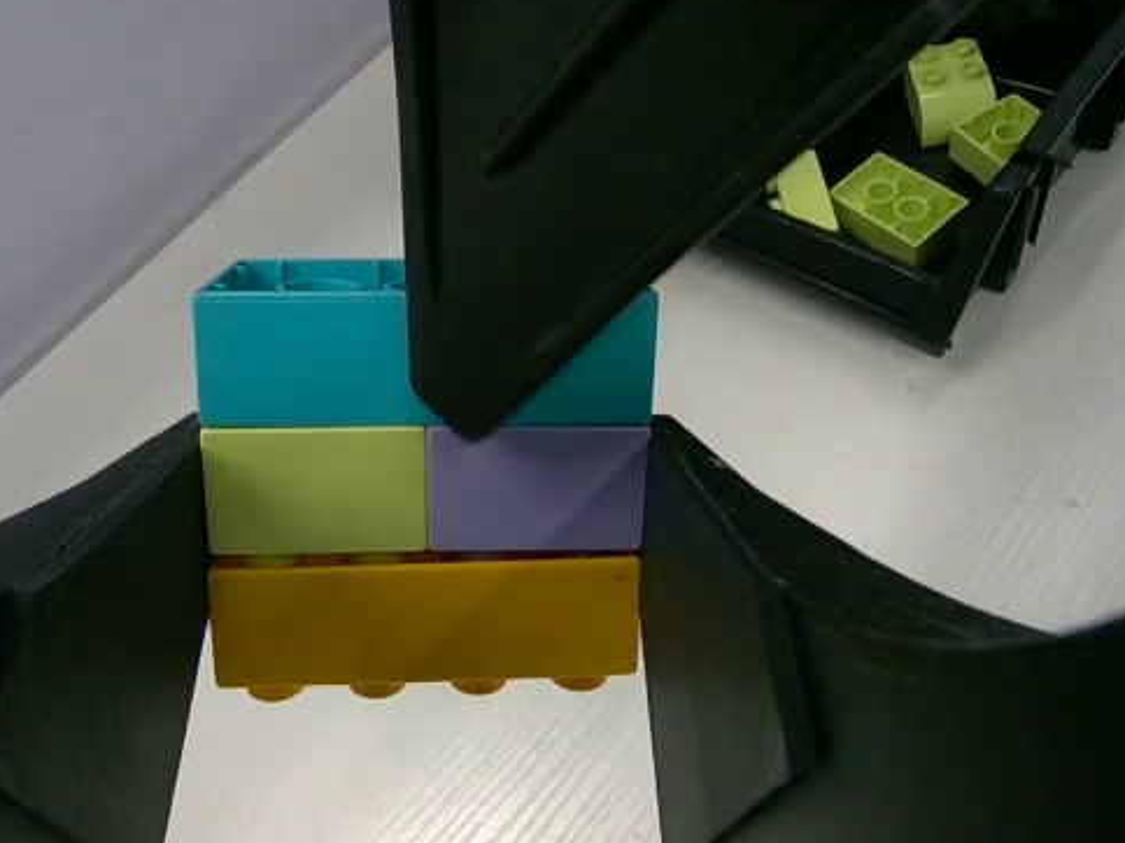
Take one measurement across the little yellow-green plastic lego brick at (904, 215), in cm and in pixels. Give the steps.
Physical size ≈ 4.8 cm
Edges: (843, 181), (939, 234)
Size in the image = √((939 − 843)² + (234 − 181)²) = 110 px
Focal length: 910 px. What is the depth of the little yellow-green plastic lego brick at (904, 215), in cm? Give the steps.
Depth = focal length × physical size / size in the image = 910 × 4.8 / 110 = 39.7 cm
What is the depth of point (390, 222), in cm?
52.1
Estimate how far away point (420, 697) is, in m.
0.357
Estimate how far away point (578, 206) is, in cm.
10.3
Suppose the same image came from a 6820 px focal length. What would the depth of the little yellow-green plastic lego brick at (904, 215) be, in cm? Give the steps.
Depth = focal length × physical size / size in the image = 6820 × 4.8 / 110 = 297.6 cm
